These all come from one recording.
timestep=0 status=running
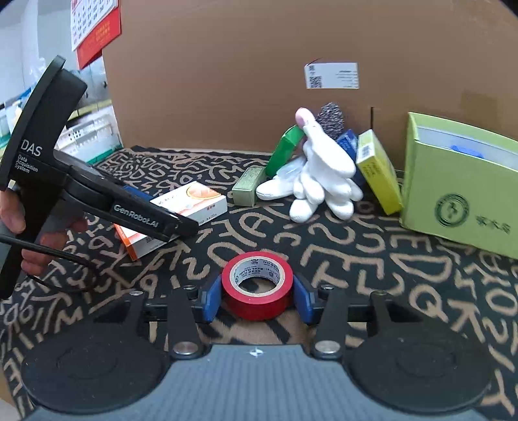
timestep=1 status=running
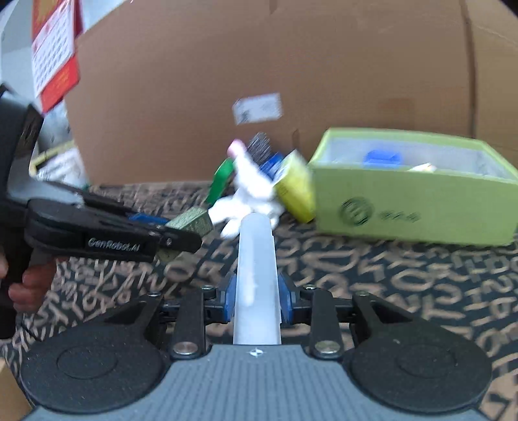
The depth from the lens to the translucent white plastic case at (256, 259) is 15.2cm.
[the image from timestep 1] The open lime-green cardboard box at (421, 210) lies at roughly 21.3cm from the camera.
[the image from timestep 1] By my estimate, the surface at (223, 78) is 36.9cm from the camera.
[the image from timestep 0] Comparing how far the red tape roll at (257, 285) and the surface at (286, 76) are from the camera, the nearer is the red tape roll at (257, 285).
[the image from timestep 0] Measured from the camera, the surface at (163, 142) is 53.5cm away.
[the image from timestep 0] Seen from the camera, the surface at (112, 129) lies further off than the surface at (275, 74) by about 31.3cm.
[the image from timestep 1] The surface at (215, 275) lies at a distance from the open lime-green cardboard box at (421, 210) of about 23.2cm.
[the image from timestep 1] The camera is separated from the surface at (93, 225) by 11.0cm.
